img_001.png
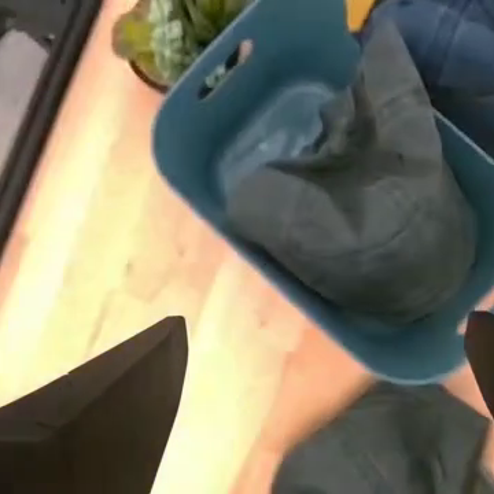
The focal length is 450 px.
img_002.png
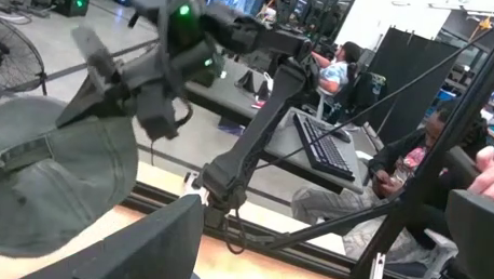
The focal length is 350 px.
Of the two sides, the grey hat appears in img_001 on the right.
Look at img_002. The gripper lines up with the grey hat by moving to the left.
